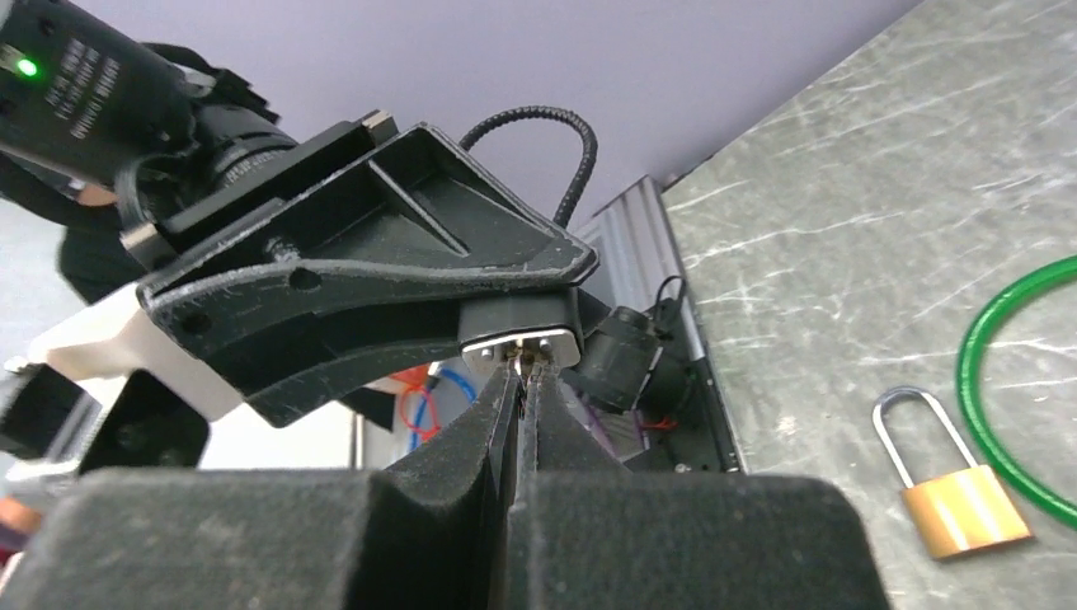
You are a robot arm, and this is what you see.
Measured across, the brass padlock comes to 52 millimeters.
From the viewpoint of this photo, the brass padlock is 344 millimeters away.
